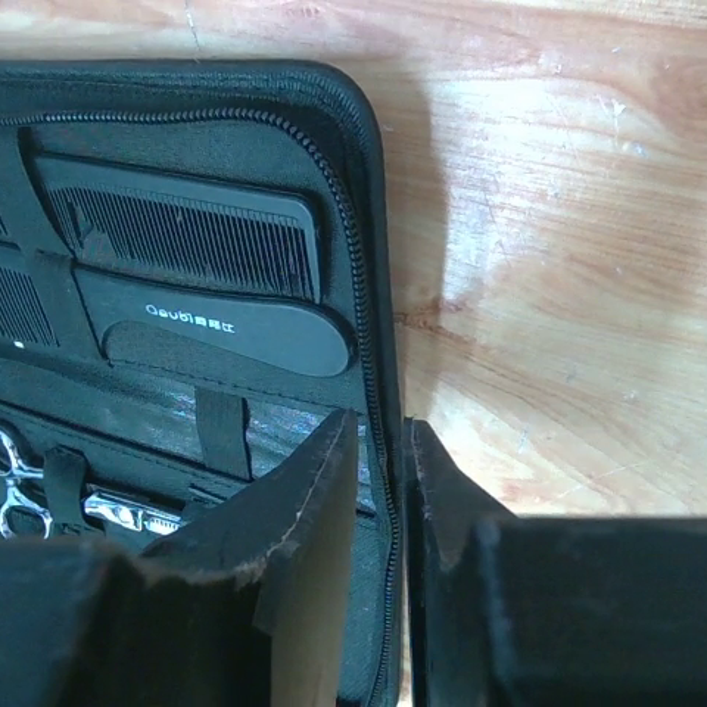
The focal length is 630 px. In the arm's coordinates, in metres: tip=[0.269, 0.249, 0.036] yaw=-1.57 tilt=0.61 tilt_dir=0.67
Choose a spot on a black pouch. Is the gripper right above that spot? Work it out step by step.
Black pouch: at (99, 227)
Going straight down, the gripper lands at: (414, 387)
Gap right in the image ≈ -0.086 m
Gap up in the image ≈ 0.039 m
Image right, in the arm's axes = (cos(yaw), sin(yaw)) = (cos(-1.57), sin(-1.57)) = (0.001, -1.000)
Image up, in the arm's axes = (-sin(yaw), cos(yaw)) = (1.000, 0.001)
Move = gap right × image right + gap up × image up = -0.086 × (0.001, -1.000) + 0.039 × (1.000, 0.001) = (0.039, 0.086) m
Target = tip + move = (0.269, 0.249) + (0.039, 0.086) = (0.308, 0.335) m
Distance to move = √(0.039² + 0.086²) = 0.094 m
Lined up (within 0.02 m)? 0.094 ≥ 0.02, so no
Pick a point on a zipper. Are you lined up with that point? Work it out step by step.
Zipper: at (199, 114)
Going straight down, the gripper lands at: (414, 387)
Gap right in the image ≈ -0.044 m
Gap up in the image ≈ 0.069 m
Image right, in the arm's axes = (cos(yaw), sin(yaw)) = (cos(-1.57), sin(-1.57)) = (0.001, -1.000)
Image up, in the arm's axes = (-sin(yaw), cos(yaw)) = (1.000, 0.001)
Move = gap right × image right + gap up × image up = -0.044 × (0.001, -1.000) + 0.069 × (1.000, 0.001) = (0.069, 0.044) m
Target = tip + move = (0.269, 0.249) + (0.069, 0.044) = (0.338, 0.293) m
Distance to move = √(0.069² + 0.044²) = 0.082 m
Lined up (within 0.02 m)? 0.082 ≥ 0.02, so no
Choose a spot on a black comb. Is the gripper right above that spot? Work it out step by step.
Black comb: at (186, 231)
Going straight down, the gripper lands at: (414, 387)
Gap right in the image ≈ -0.056 m
Gap up in the image ≈ 0.040 m
Image right, in the arm's axes = (cos(yaw), sin(yaw)) = (cos(-1.57), sin(-1.57)) = (0.001, -1.000)
Image up, in the arm's axes = (-sin(yaw), cos(yaw)) = (1.000, 0.001)
Move = gap right × image right + gap up × image up = -0.056 × (0.001, -1.000) + 0.040 × (1.000, 0.001) = (0.040, 0.056) m
Target = tip + move = (0.269, 0.249) + (0.040, 0.056) = (0.309, 0.305) m
Distance to move = √(0.040² + 0.056²) = 0.069 m
Lined up (within 0.02 m)? 0.069 ≥ 0.02, so no
